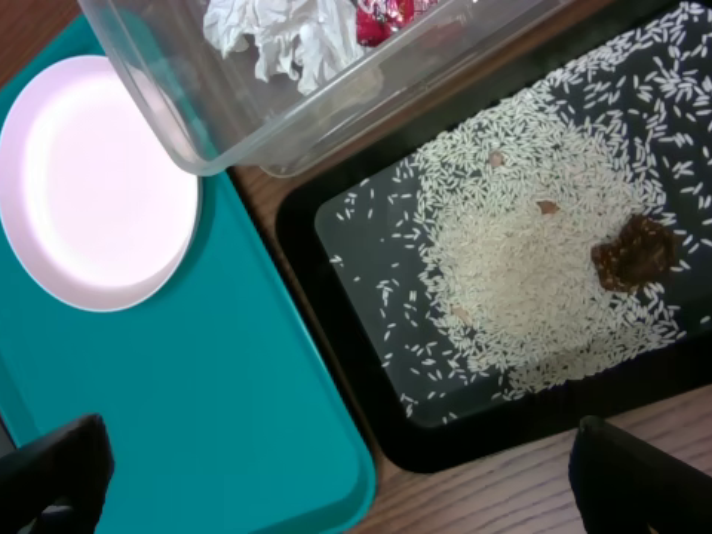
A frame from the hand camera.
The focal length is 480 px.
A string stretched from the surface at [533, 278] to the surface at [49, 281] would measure 35.6 cm.
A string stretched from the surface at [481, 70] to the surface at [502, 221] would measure 8.9 cm.
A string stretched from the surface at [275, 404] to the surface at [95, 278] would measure 17.4 cm.
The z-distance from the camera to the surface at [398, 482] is 33.1 cm.
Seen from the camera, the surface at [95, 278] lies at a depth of 37.0 cm.
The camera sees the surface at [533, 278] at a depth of 28.8 cm.
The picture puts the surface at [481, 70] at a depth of 28.2 cm.
